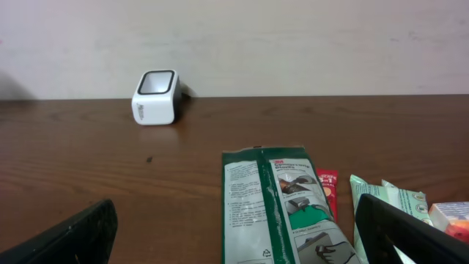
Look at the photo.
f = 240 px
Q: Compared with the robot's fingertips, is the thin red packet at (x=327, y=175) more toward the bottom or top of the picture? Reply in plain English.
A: The thin red packet at (x=327, y=175) is nearer the top of the picture than the robot's fingertips.
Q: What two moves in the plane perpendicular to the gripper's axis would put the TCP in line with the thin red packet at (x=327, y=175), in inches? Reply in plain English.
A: To center the thin red packet at (x=327, y=175) on the tool axis, the gripper moves 5.3 in to the right and 5.0 in down.
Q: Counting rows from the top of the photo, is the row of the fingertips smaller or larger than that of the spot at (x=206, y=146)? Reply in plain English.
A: The row number is larger for the fingertips.
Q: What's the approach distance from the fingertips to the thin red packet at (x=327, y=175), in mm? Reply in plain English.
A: To be level with the thin red packet at (x=327, y=175), the gripper must still advance 211 mm.
